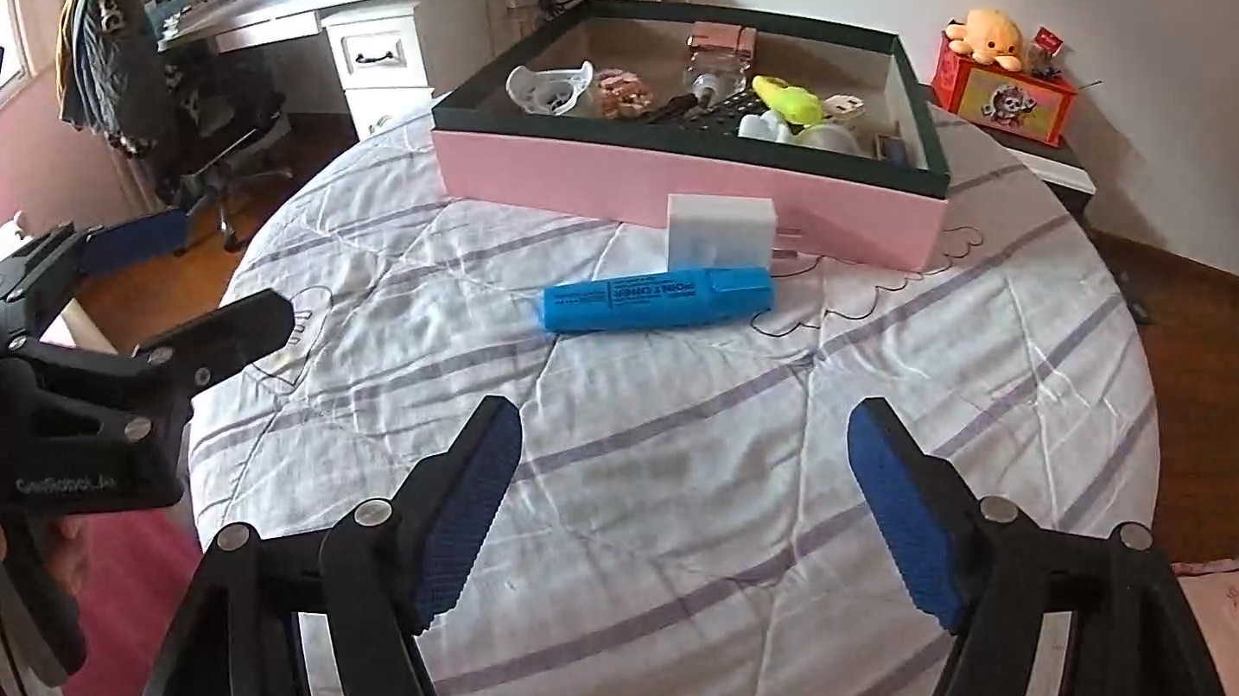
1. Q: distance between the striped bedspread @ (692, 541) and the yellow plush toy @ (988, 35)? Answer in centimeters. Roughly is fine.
approx 120 centimeters
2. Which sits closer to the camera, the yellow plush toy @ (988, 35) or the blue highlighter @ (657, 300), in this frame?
The blue highlighter is in front.
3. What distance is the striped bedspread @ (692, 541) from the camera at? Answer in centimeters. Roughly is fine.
The striped bedspread @ (692, 541) sits about 16 centimeters away.
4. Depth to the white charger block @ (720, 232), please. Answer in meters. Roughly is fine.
Somewhere near 0.23 meters.
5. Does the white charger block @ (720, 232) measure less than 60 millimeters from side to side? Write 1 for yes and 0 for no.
1
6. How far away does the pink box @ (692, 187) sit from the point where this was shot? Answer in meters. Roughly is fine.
Roughly 0.26 meters from the viewpoint.
